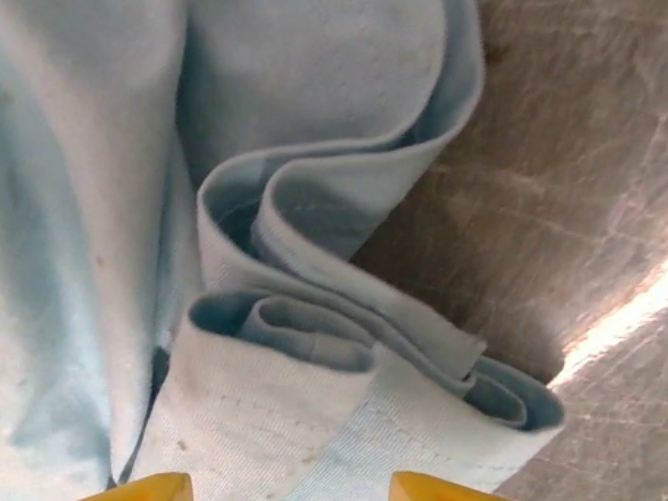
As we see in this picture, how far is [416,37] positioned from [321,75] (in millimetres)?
17

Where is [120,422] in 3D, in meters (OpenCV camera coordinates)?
(-0.052, 0.042, 0.134)

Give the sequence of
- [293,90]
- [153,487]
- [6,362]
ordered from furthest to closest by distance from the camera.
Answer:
1. [6,362]
2. [293,90]
3. [153,487]

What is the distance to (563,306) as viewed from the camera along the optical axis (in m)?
0.109

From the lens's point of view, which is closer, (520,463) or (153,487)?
(153,487)

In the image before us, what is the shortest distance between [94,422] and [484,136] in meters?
0.123

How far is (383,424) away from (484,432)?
19 mm

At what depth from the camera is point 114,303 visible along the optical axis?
0.115 metres

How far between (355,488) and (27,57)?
0.104 metres

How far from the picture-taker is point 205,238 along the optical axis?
0.099 m

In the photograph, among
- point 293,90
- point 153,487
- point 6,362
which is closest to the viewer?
point 153,487

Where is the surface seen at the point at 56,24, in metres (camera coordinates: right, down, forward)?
(-0.045, -0.036, 0.090)

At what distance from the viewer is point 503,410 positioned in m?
0.111

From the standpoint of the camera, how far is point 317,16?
3.77 inches

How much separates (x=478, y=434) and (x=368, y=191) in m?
0.050

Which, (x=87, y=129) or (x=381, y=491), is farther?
(x=381, y=491)

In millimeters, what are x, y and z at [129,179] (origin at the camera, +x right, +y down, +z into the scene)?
(-36, -13, 100)

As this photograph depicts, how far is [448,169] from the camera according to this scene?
10.3 centimetres

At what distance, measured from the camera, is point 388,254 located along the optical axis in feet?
0.376

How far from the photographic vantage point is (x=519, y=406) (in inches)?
4.33

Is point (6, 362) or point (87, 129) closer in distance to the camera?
point (87, 129)

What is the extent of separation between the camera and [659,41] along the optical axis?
8.5 centimetres
